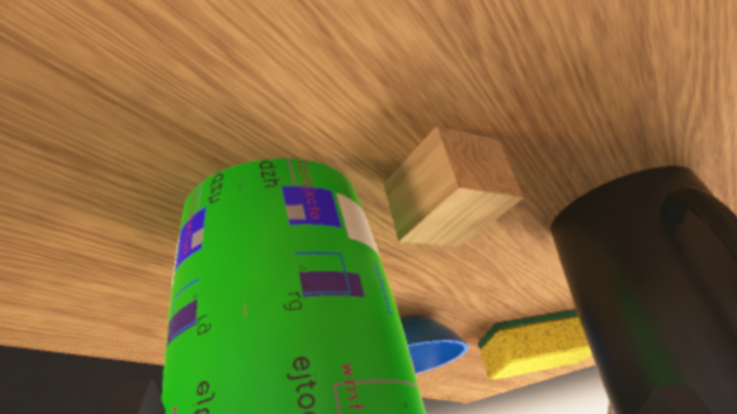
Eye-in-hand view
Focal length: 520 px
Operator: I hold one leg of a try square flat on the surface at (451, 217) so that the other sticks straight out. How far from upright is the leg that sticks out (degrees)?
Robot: 0 deg
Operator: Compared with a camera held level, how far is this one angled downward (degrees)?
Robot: 29 deg
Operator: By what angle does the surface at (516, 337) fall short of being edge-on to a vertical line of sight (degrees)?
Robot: 1 deg
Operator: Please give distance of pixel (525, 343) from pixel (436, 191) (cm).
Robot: 29.8 cm
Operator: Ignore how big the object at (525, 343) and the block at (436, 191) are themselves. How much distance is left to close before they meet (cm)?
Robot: 24.9 cm
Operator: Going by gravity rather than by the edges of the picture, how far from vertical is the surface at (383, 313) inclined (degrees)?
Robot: 4 deg
